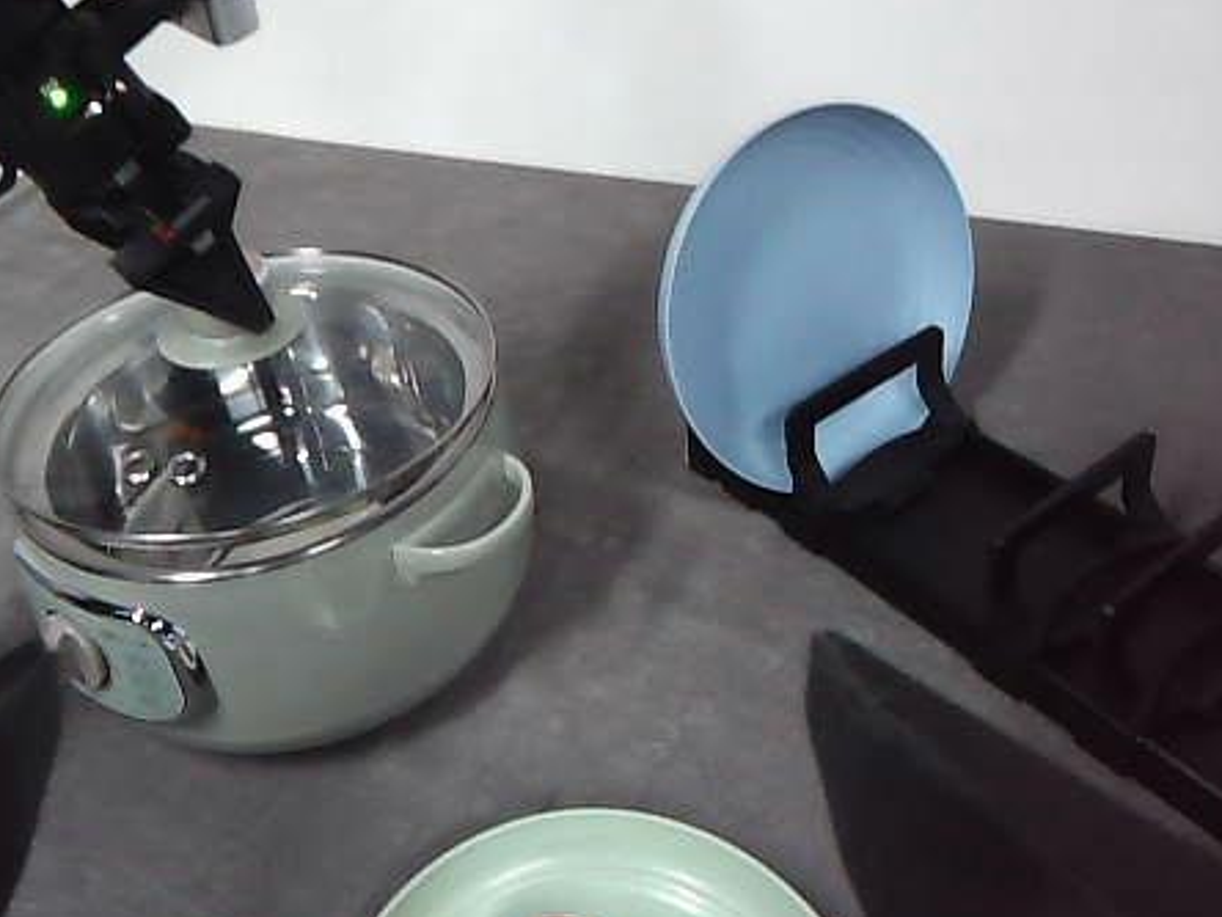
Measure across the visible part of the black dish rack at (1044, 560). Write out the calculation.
Real span ~ 13.0 cm
Edges: (980, 670), (1149, 432)
Span in the image = sqrt((1149 - 980)**2 + (670 - 432)**2) = 292 px
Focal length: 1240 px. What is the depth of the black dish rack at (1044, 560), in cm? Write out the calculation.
Distance from the camera = focal length * real span / span in the image = 1240 * 13.0 / 292 = 55.2 cm
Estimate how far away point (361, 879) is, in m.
0.54
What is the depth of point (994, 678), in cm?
56.1
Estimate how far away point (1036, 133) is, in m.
0.81
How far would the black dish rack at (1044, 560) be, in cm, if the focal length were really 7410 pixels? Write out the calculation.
Distance from the camera = focal length * real span / span in the image = 7410 * 13.0 / 292 = 329.9 cm
